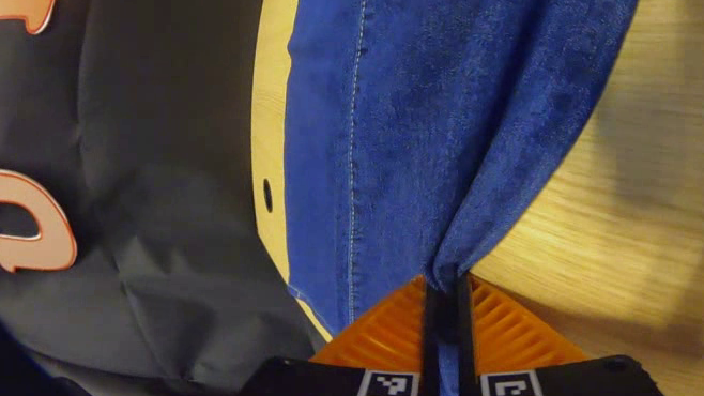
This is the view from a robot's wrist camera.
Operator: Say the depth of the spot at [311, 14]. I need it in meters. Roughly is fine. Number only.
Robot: 0.26
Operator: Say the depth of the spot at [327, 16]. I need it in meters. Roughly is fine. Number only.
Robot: 0.23
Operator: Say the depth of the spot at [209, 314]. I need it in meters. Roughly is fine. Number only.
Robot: 0.68
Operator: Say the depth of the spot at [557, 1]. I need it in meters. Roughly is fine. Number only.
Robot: 0.08
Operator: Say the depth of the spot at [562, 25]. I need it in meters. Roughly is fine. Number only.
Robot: 0.08
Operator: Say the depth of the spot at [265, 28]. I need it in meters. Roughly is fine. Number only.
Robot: 0.47
